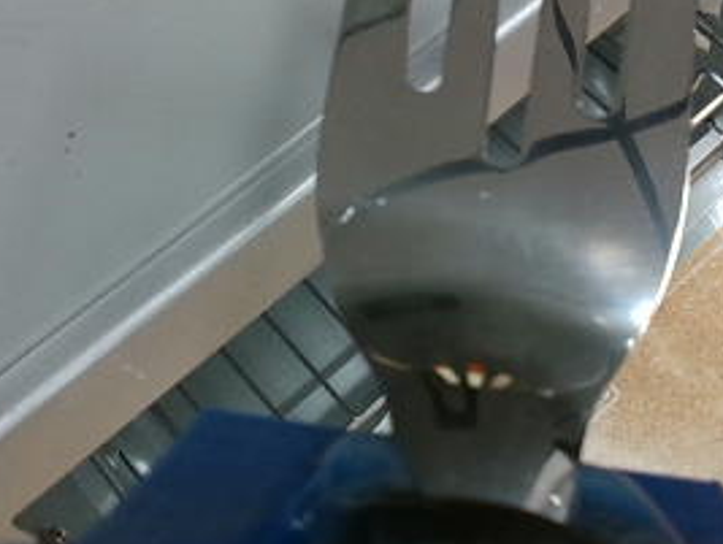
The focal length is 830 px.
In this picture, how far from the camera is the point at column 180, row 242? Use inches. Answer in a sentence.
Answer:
The z-distance from the camera to the point at column 180, row 242 is 6.7 inches.
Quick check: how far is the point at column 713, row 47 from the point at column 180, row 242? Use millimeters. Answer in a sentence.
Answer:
The vector from the point at column 713, row 47 to the point at column 180, row 242 has a length of 238 millimeters.
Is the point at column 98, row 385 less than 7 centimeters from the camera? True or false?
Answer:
false
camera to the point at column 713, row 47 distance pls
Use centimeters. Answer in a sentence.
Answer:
From where the picture was taken, the point at column 713, row 47 is about 31.4 centimeters away.
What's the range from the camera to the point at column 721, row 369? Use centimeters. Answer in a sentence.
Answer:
From where the picture was taken, the point at column 721, row 369 is about 39.9 centimeters away.
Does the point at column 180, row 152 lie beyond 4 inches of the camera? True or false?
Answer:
true
